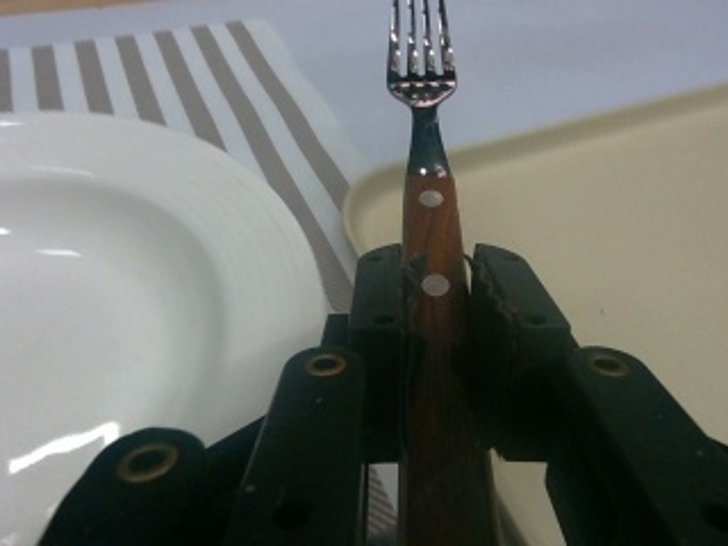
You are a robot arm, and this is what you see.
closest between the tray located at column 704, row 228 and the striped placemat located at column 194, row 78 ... the tray
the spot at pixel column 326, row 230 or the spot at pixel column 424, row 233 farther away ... the spot at pixel column 326, row 230
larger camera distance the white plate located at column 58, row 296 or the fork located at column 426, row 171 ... the white plate
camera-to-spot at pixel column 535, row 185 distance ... 238 millimetres
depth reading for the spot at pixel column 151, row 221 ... 186 millimetres
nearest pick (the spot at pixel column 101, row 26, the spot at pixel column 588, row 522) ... the spot at pixel column 588, row 522
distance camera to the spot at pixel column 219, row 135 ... 256 millimetres
